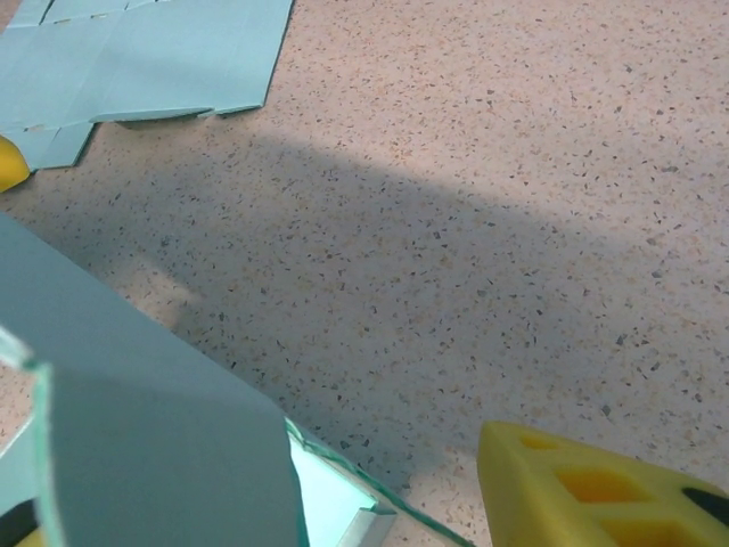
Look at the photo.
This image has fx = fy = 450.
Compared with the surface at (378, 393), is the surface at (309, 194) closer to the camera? no
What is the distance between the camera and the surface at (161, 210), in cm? approx. 29.0 centimeters
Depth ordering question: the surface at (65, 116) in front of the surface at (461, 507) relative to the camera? no
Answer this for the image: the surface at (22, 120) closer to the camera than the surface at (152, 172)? no
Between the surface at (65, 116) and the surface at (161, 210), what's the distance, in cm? approx. 15.8 centimeters
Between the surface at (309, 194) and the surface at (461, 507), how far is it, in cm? approx. 18.3 centimeters
